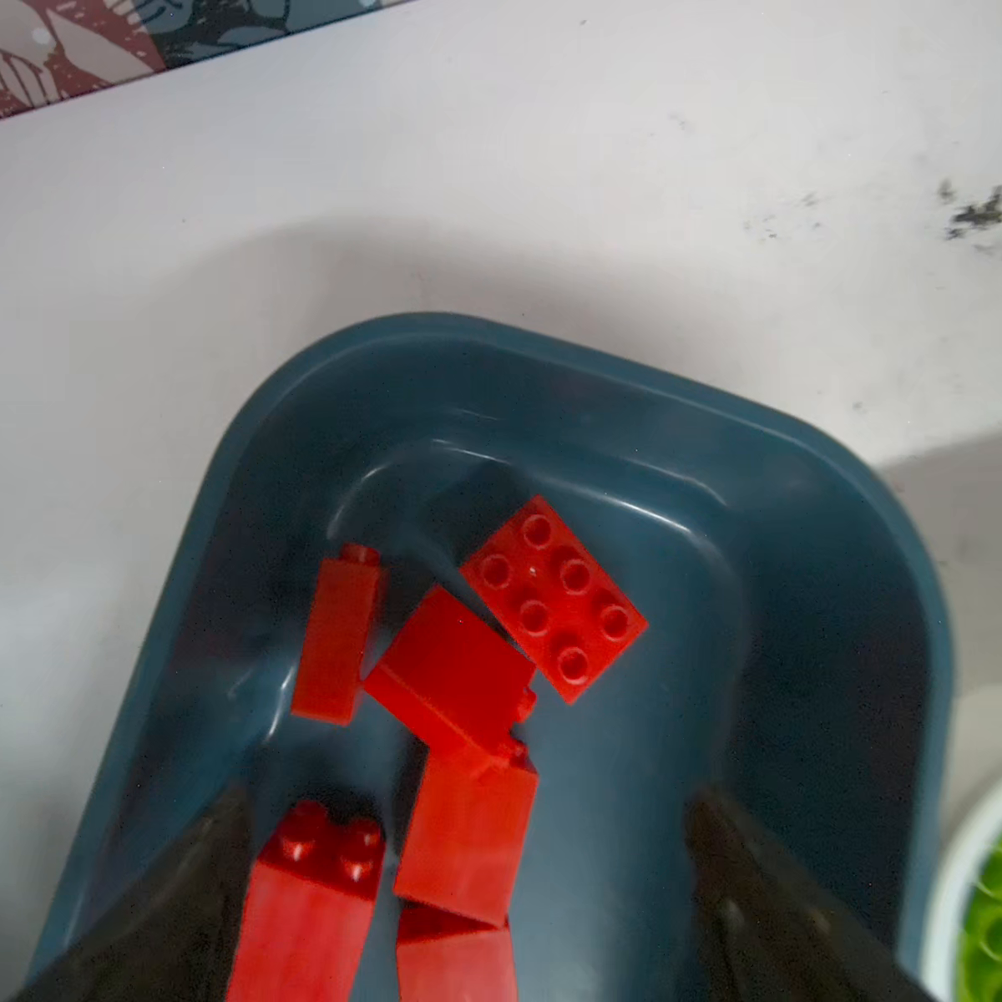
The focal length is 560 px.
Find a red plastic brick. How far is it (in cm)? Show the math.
Location: (533, 572)
Endpoints: (497, 532), (609, 665)
Size in pixels = √((609 − 497)² + (665 − 532)²) = 174 px
Real size ≈ 4.7 cm
Depth = focal length × real size / size in pixels = 560 × 4.7 / 174 = 15.1 cm
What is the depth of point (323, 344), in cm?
12.2
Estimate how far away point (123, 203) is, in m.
0.197
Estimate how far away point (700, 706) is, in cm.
17.6
